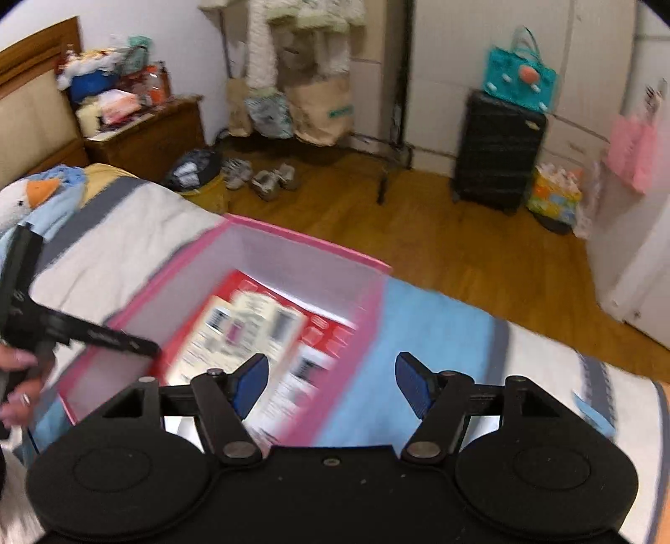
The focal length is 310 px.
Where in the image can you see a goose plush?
[29,196]

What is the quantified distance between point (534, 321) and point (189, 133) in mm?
1451

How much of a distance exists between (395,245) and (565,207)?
95.1cm

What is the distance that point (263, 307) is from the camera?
368 millimetres

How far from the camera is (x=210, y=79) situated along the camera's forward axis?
1272 mm

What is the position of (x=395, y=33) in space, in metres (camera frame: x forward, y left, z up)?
(1.155, -0.317, 1.285)

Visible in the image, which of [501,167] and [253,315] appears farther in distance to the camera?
[501,167]

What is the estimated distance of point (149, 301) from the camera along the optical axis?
0.32m

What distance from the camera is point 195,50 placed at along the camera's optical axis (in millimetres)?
1097

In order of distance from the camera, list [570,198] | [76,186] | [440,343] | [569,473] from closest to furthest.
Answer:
[569,473] → [440,343] → [76,186] → [570,198]

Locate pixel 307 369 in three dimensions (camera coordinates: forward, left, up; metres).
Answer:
(0.328, 0.027, -0.087)

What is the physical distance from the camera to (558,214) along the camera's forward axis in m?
1.23

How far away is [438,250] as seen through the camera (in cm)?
113.6

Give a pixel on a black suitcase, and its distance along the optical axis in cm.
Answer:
[498, 154], 111.2 cm

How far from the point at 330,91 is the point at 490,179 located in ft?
2.71

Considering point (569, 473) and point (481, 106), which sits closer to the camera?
point (569, 473)

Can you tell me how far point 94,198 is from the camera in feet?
2.16

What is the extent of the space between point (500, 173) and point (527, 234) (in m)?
0.30

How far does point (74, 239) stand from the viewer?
1.807 ft
